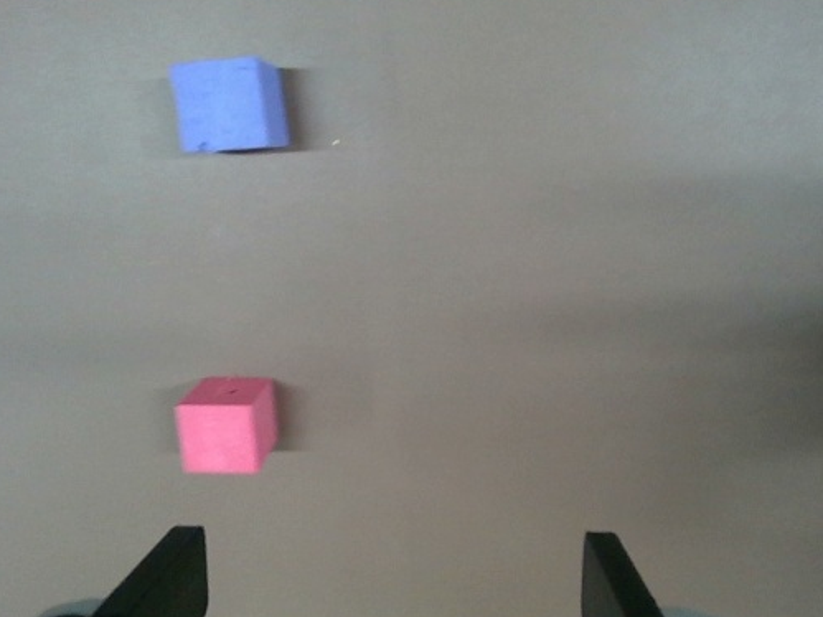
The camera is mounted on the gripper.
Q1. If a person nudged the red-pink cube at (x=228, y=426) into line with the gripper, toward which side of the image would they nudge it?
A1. right

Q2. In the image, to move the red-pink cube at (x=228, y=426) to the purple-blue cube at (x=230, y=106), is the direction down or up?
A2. up

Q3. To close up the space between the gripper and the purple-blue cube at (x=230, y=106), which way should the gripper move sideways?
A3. left

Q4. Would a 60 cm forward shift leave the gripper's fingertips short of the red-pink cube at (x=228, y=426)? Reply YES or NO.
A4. NO

